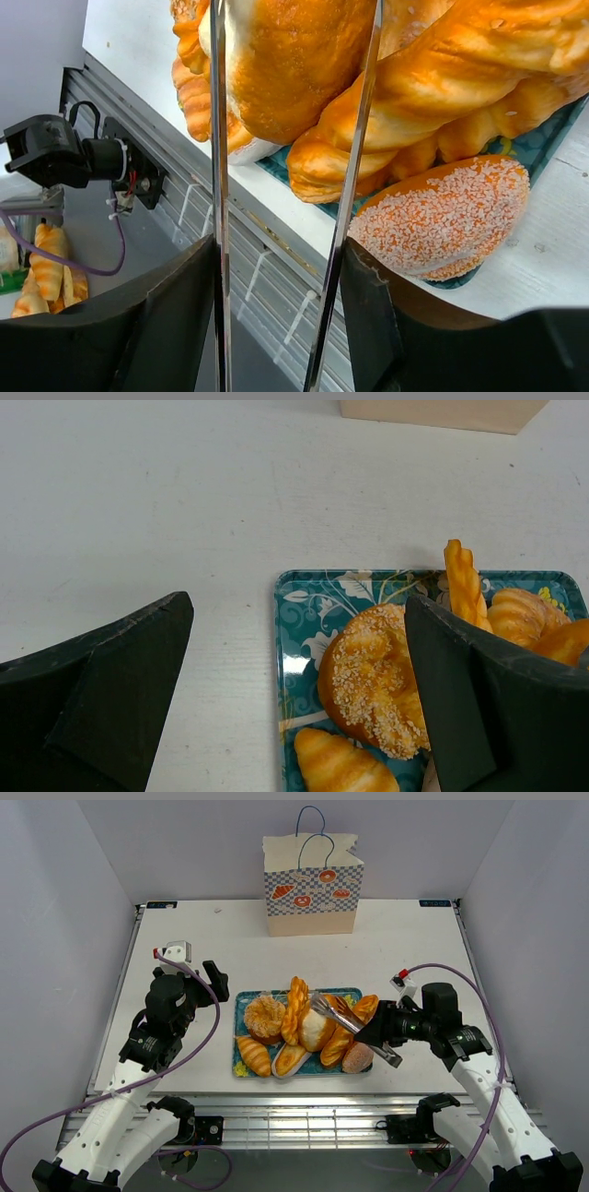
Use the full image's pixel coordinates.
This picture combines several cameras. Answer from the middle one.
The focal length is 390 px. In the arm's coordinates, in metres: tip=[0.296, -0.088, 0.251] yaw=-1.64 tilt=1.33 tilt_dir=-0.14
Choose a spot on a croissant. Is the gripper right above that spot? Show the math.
Croissant: pixel (338, 763)
Spot straight below the gripper: (240, 682)
Error right in the picture ≈ 0.079 m
Error up in the picture ≈ -0.066 m
Picture right, in the arm's axes = (cos(yaw), sin(yaw)) = (cos(-1.64), sin(-1.64)) = (-0.069, -0.998)
Picture up, in the arm's axes = (-sin(yaw), cos(yaw)) = (0.998, -0.069)
Move = error right · picture right + error up · picture up = 0.079 · (-0.069, -0.998) + (-0.066) · (0.998, -0.069) = (-0.071, -0.074) m
New position = tip + move = (0.296, -0.088) + (-0.071, -0.074) = (0.225, -0.162) m
Length of the move = √((-0.071)² + (-0.074)²) = 0.103 m
Lined up (within 0.02 m)? 0.103 ≥ 0.02, so no
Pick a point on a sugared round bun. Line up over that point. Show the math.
Sugared round bun: pixel (377, 674)
Spot straight below the gripper: (240, 682)
Error right in the picture ≈ 0.103 m
Error up in the picture ≈ 0.000 m
Picture right, in the arm's axes = (cos(yaw), sin(yaw)) = (cos(-1.64), sin(-1.64)) = (-0.069, -0.998)
Picture up, in the arm's axes = (-sin(yaw), cos(yaw)) = (0.998, -0.069)
Move = error right · picture right + error up · picture up = 0.103 · (-0.069, -0.998) + 0.000 · (0.998, -0.069) = (-0.007, -0.103) m
New position = tip + move = (0.296, -0.088) + (-0.007, -0.103) = (0.289, -0.191) m
Length of the move = √((-0.007)² + (-0.103)²) = 0.103 m
Already lined up (within 0.02 m)? 0.103 ≥ 0.02, so no
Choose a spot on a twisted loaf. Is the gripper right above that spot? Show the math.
Twisted loaf: pixel (462, 579)
Spot straight below the gripper: (240, 682)
Error right in the picture ≈ 0.195 m
Error up in the picture ≈ 0.092 m
Picture right, in the arm's axes = (cos(yaw), sin(yaw)) = (cos(-1.64), sin(-1.64)) = (-0.069, -0.998)
Picture up, in the arm's axes = (-sin(yaw), cos(yaw)) = (0.998, -0.069)
Move = error right · picture right + error up · picture up = 0.195 · (-0.069, -0.998) + 0.092 · (0.998, -0.069) = (0.078, -0.201) m
New position = tip + move = (0.296, -0.088) + (0.078, -0.201) = (0.374, -0.289) m
Length of the move = √(0.078² + (-0.201)²) = 0.216 m
Lined up (within 0.02 m)? 0.216 ≥ 0.02, so no
